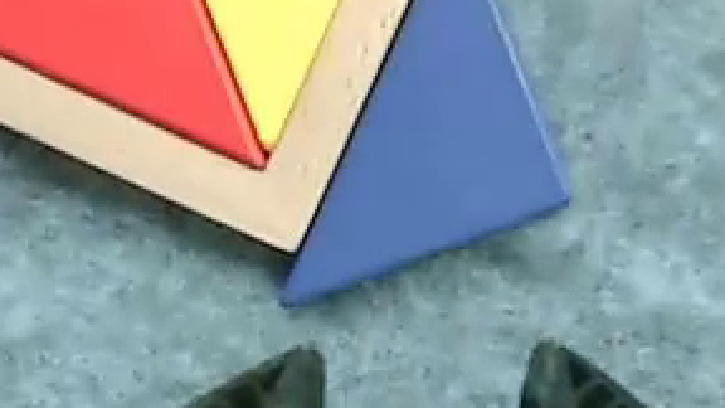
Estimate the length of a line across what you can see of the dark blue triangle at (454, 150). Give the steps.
Actual size ≈ 3.4 cm
Opposite edges: (365, 110), (564, 200)
Apparent size = √((564 − 365)² + (200 − 110)²) = 218 px
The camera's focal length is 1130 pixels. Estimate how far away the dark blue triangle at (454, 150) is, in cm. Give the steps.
Distance = focal length × actual size ÷ apparent size = 1130 × 3.4 ÷ 218 = 17.6 cm
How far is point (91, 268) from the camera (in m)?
0.184
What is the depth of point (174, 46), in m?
0.175
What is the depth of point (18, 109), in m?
0.178
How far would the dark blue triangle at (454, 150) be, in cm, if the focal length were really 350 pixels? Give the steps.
Distance = focal length × actual size ÷ apparent size = 350 × 3.4 ÷ 218 = 5.5 cm
